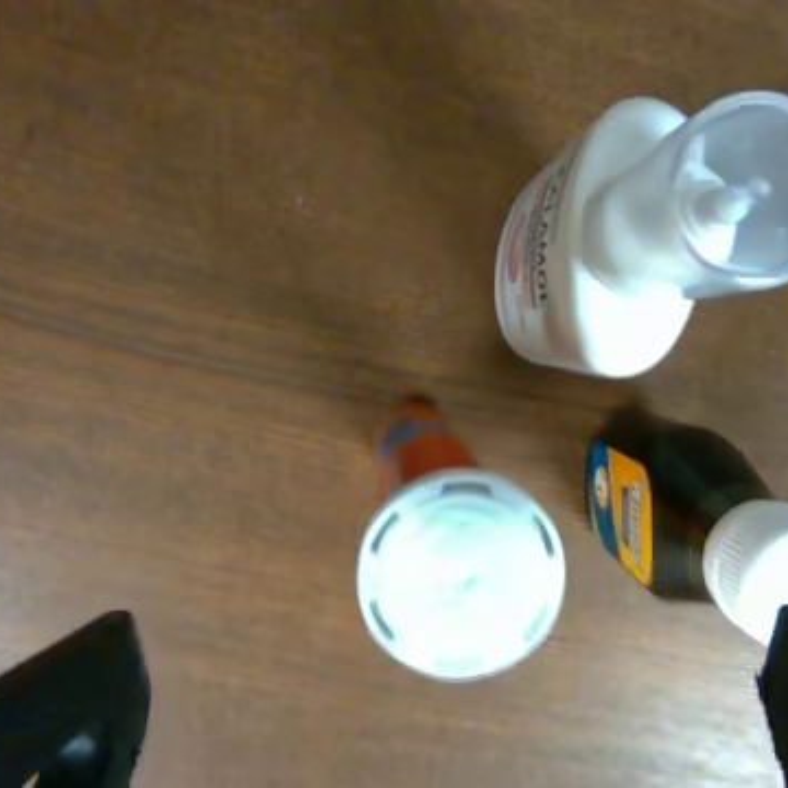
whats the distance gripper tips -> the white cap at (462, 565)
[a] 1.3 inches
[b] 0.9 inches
b
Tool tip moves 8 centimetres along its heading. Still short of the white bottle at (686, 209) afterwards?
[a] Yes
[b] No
b
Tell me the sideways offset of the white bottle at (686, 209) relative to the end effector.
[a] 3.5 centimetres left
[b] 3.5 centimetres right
b
